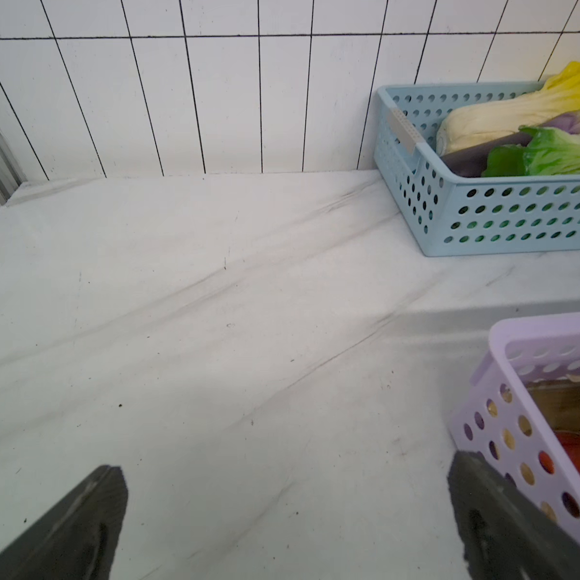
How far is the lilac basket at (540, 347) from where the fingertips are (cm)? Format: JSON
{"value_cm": 14.9}
